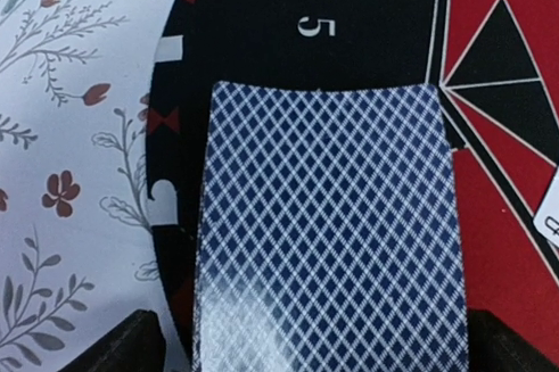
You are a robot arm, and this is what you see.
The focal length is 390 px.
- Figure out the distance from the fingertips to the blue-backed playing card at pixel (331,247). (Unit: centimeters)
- Roughly 3.0 centimeters.
